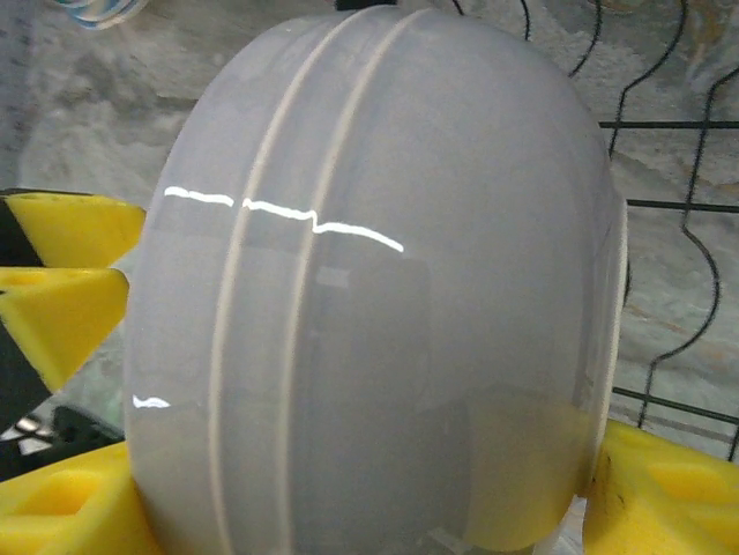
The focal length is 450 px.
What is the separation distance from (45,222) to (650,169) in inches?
12.19

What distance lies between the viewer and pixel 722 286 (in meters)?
0.22

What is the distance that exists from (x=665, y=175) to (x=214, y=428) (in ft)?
0.82

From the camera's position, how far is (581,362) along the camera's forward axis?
0.246ft

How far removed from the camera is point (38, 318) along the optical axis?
0.439 ft

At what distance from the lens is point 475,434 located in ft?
0.23

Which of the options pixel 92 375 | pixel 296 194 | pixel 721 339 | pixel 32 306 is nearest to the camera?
pixel 296 194

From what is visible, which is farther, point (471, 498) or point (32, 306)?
point (32, 306)

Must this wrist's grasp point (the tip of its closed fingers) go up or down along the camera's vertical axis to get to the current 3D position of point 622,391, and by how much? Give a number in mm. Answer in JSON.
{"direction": "down", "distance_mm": 24}

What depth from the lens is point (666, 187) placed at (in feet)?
0.75

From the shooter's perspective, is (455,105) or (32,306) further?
(32,306)

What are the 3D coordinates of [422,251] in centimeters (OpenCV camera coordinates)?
(0.7, -0.4, 6.5)

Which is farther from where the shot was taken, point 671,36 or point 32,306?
point 671,36

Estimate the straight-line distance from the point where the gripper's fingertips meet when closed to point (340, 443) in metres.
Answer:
0.03

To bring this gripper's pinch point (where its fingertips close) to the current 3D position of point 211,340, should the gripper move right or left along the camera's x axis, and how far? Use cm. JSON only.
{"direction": "left", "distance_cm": 2.4}

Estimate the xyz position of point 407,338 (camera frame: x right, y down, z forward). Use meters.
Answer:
(0.005, 0.009, 0.065)

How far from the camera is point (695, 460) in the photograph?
0.239 feet

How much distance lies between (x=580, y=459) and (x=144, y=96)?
50.1cm

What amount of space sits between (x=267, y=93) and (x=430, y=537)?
0.07 metres

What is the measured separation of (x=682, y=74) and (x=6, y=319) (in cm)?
30.2

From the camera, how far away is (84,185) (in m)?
0.50

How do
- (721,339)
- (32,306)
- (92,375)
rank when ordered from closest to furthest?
(32,306) < (721,339) < (92,375)

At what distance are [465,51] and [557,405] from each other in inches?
2.41

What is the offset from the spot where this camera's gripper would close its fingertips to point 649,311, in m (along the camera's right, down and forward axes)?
(0.143, -0.018, 0.138)

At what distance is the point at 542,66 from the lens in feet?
0.27

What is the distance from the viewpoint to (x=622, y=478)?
73mm

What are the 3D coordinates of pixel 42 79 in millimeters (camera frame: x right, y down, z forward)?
(-409, -247, 555)
